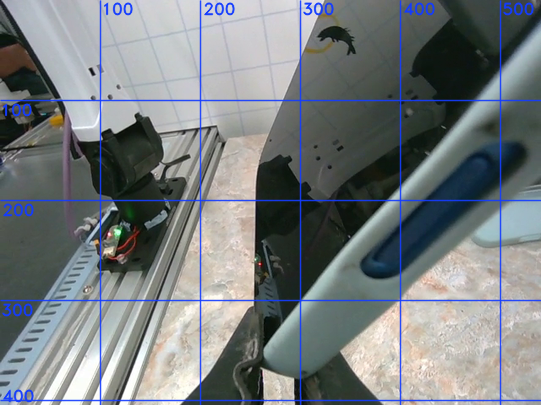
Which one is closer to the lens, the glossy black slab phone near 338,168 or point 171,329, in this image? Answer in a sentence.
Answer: Between the glossy black slab phone near 338,168 and point 171,329, the lens is nearest to the glossy black slab phone near 338,168.
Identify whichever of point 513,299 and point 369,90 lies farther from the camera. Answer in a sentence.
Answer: Of the pair point 513,299 and point 369,90, the one farther out is point 513,299.
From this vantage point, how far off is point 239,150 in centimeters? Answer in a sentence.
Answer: From where the picture was taken, point 239,150 is about 63.0 centimetres away.
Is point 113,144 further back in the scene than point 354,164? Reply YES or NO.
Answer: YES.
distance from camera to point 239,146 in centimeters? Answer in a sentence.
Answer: The camera depth at point 239,146 is 64.4 centimetres.
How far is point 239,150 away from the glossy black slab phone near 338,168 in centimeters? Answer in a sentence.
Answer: A string stretched from point 239,150 to the glossy black slab phone near 338,168 would measure 52.1 centimetres.
